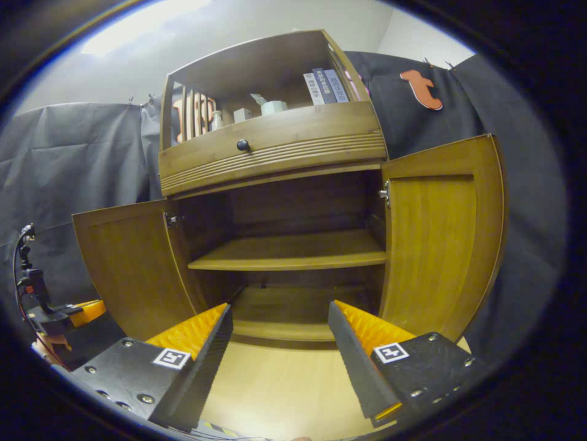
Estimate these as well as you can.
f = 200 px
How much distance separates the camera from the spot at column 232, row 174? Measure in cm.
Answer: The spot at column 232, row 174 is at a depth of 20.2 centimeters.
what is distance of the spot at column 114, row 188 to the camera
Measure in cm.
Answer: The camera sees the spot at column 114, row 188 at a depth of 32.4 centimeters.
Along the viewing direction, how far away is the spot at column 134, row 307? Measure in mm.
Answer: Measured from the camera, the spot at column 134, row 307 is 164 millimeters away.
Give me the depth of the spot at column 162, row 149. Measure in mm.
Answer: In this image, the depth of the spot at column 162, row 149 is roughly 223 millimeters.
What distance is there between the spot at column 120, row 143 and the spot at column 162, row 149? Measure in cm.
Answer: The estimated distance from the spot at column 162, row 149 to the spot at column 120, row 143 is 31.8 centimeters.
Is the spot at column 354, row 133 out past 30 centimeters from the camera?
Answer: no
